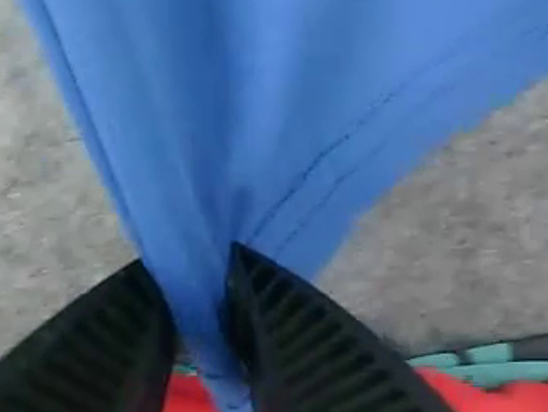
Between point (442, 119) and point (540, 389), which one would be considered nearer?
point (442, 119)

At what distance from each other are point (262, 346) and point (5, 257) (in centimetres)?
13.0

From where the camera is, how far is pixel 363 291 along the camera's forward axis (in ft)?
0.79

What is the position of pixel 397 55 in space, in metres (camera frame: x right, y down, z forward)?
(0.032, -0.039, 0.193)

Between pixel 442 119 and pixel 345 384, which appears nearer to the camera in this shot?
pixel 345 384

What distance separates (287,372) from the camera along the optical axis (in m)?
0.10

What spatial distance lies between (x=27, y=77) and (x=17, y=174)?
0.091 ft

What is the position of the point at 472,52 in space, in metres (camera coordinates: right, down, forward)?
(0.053, -0.041, 0.198)

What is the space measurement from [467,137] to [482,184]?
1.8cm

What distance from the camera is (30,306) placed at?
8.77 inches

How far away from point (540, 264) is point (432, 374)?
50 millimetres

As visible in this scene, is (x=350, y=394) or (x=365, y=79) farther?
(x=365, y=79)

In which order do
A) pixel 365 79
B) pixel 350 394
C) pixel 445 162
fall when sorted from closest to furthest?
1. pixel 350 394
2. pixel 365 79
3. pixel 445 162

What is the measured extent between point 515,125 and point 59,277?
141 millimetres

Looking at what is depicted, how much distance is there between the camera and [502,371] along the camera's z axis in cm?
25.0

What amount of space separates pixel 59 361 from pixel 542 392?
0.18 meters

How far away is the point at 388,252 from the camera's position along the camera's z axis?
0.777 feet

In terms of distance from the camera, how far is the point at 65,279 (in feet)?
0.72

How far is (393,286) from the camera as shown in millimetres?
243

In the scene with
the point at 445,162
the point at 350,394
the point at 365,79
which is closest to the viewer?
the point at 350,394

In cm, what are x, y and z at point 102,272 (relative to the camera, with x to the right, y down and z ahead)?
(-5.0, 1.9, 22.3)

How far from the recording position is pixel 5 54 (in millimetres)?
187

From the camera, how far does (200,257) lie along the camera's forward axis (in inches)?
5.23
